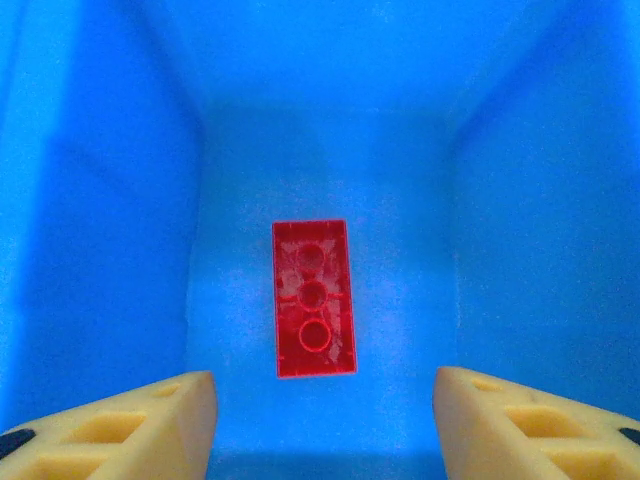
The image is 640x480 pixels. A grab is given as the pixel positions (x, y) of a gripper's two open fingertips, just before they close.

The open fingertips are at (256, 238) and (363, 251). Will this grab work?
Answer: Yes

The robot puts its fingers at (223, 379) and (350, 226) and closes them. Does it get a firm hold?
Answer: No

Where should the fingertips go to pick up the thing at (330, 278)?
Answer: [[252, 301], [371, 295]]

